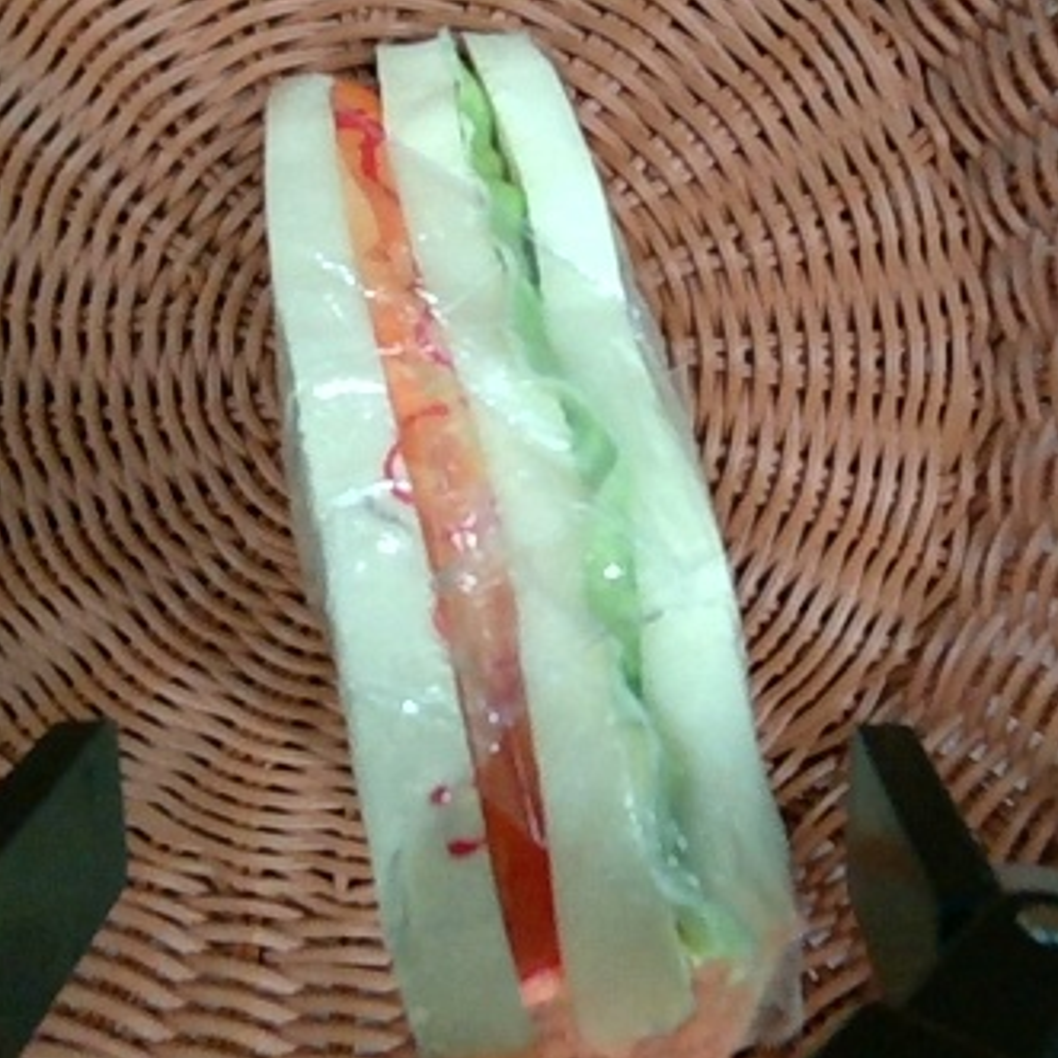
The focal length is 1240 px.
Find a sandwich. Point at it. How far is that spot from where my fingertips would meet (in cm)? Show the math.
Where the fingertips would meet: at (495, 756), depth ≈ 16.3 cm
Sandwich: at (509, 535), depth ≈ 15.2 cm
Ahead = object depth - fingertip depth = 15.2 - 16.3 = -1.1 cm
Right of the fingertips ≈ 0.3 cm
Down from the fingertips ≈ -3.1 cm
Straight-line distance = √(ahead² + right² + down²) = √((-1.1)² + 0.3² + (-3.1)²) = 3.3 cm
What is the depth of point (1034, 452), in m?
0.225
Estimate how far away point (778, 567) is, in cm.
23.5
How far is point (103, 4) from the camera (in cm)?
22.0
